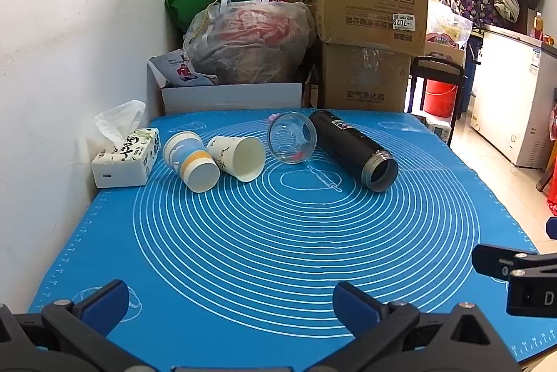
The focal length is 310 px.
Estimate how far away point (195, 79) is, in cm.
72.4
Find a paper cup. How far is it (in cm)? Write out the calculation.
Position in the image: (239, 156)
Opposite edges: (236, 137), (236, 177)
Size in pixels = 177 - 137 = 40 px
Real size ≈ 6.0 cm
Depth = focal length · real size / size in pixels = 310 · 6.0 / 40 = 46.5 cm
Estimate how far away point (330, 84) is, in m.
0.77
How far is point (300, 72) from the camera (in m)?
0.79
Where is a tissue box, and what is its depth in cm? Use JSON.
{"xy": [126, 167], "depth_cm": 47.2}
